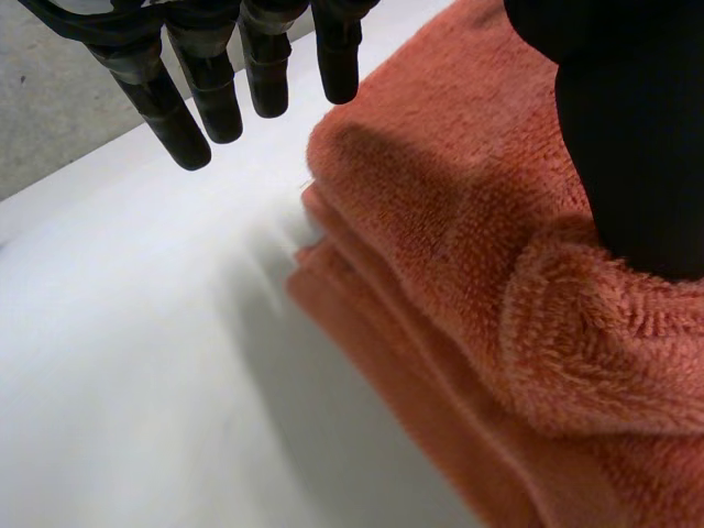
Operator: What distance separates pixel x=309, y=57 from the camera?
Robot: Maybe 507mm.
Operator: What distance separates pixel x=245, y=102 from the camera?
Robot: Maybe 461mm.
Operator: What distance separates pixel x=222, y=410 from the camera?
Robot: Maybe 181mm.
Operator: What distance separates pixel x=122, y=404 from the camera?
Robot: Maybe 201mm.
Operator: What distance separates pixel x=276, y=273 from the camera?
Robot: Maybe 229mm.
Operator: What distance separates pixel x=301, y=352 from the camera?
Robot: Maybe 189mm.
